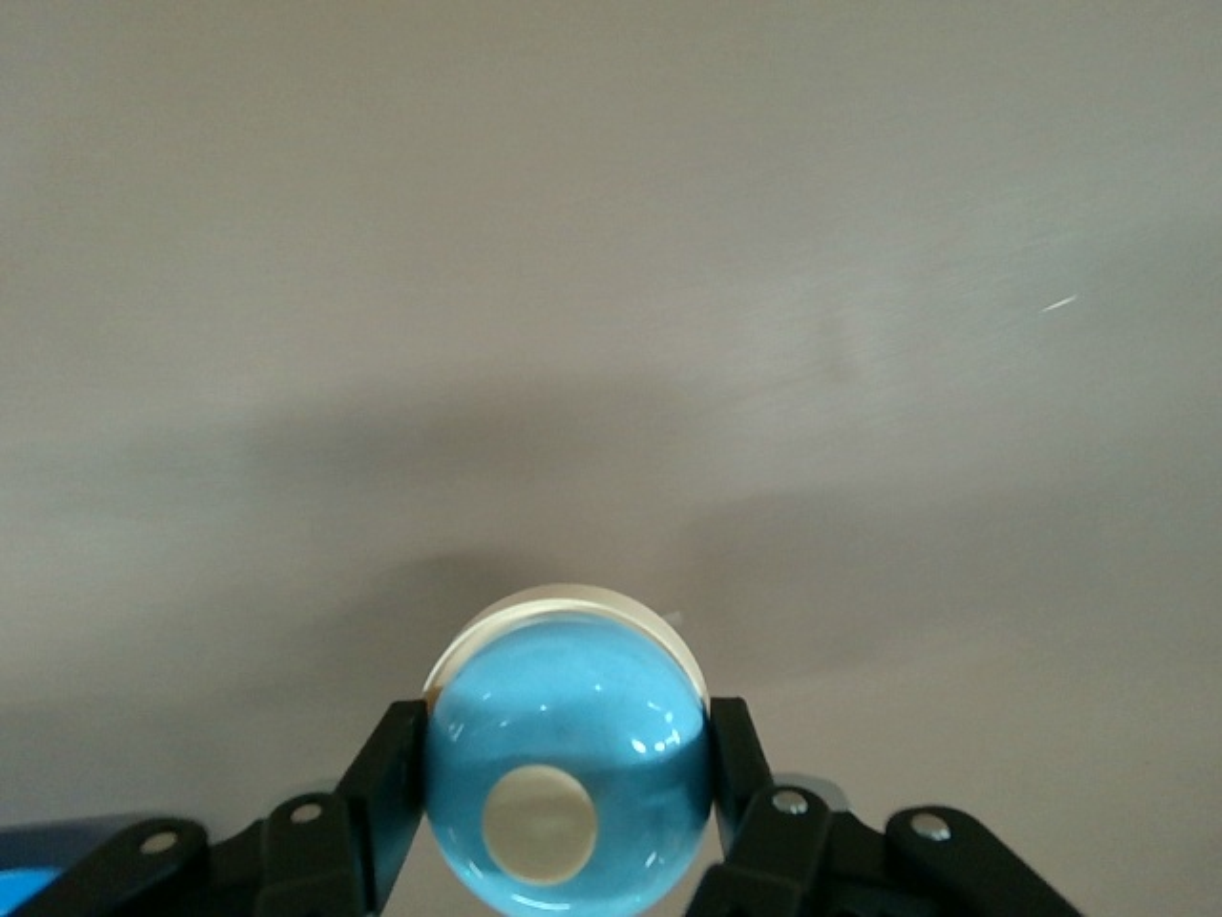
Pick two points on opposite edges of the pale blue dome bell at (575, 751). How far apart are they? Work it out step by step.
Physical size ≈ 5.4 cm
Edges: (426, 751), (709, 751)
Size in pixels = 709 − 426 = 283 px
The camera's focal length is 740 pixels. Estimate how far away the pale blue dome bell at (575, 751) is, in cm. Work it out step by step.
Distance = focal length × physical size / size in pixels = 740 × 5.4 / 283 = 14.1 cm
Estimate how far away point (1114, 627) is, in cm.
25.2
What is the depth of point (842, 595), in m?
0.25
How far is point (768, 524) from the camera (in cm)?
25.3
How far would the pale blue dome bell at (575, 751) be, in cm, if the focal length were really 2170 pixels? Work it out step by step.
Distance = focal length × physical size / size in pixels = 2170 × 5.4 / 283 = 41.4 cm
